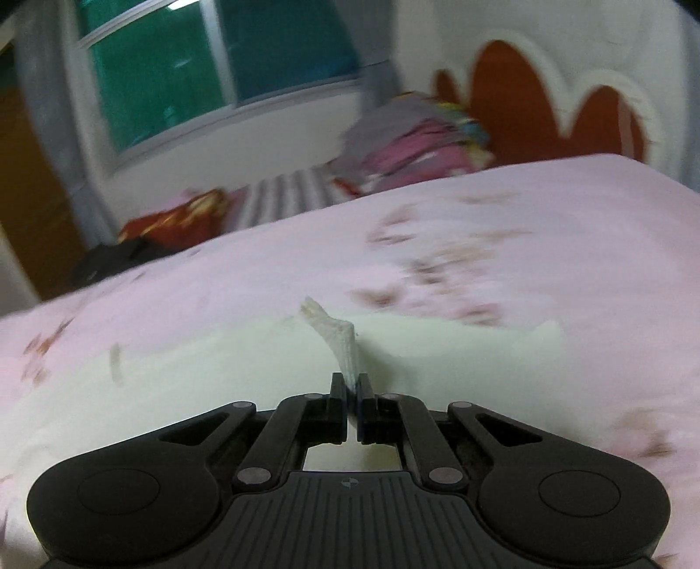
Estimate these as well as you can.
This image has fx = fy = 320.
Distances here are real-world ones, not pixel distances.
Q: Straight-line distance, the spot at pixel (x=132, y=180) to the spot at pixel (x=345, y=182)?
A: around 51.6 in
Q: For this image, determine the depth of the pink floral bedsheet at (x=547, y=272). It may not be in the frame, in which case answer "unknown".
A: around 11.4 in
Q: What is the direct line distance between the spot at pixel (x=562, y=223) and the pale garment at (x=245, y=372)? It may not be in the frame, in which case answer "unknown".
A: around 16.1 in
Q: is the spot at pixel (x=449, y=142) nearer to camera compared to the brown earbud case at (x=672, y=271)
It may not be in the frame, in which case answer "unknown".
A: unknown
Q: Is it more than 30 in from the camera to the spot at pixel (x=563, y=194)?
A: no
